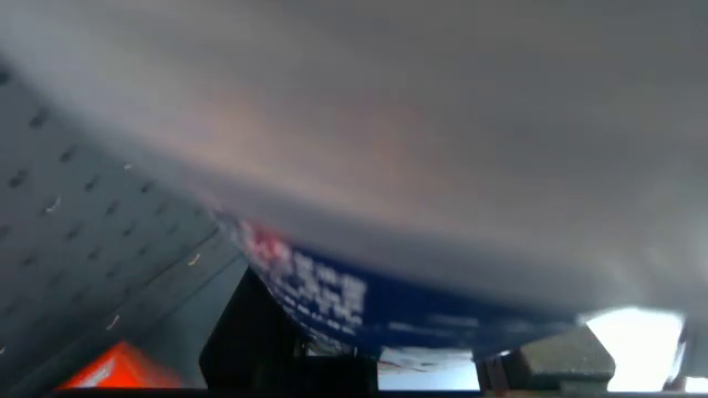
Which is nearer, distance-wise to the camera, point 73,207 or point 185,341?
point 73,207

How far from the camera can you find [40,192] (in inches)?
7.71

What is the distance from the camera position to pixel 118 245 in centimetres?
25.2

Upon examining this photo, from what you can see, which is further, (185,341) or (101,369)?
(185,341)

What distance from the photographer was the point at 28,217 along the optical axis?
19.6cm

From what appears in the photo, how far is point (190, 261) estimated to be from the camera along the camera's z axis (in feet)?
1.038

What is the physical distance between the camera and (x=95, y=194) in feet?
0.726

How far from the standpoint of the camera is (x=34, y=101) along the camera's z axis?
6.80 inches

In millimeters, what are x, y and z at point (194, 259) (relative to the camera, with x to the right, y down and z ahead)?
(-143, 48, 319)

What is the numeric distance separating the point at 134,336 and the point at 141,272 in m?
0.065

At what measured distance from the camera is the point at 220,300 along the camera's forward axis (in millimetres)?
330

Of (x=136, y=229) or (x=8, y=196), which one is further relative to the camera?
(x=136, y=229)

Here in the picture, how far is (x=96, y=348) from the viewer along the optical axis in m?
0.278

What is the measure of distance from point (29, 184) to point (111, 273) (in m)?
0.092

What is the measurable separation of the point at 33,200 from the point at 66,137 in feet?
0.128

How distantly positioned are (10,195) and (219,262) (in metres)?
0.179

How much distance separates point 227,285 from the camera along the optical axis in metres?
0.340

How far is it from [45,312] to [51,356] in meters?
0.043

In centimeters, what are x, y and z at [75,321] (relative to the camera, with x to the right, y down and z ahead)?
(-19.8, 8.2, 25.4)

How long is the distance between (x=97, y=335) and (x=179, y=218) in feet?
0.350

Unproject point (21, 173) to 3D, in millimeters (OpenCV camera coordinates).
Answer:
(-171, -17, 184)
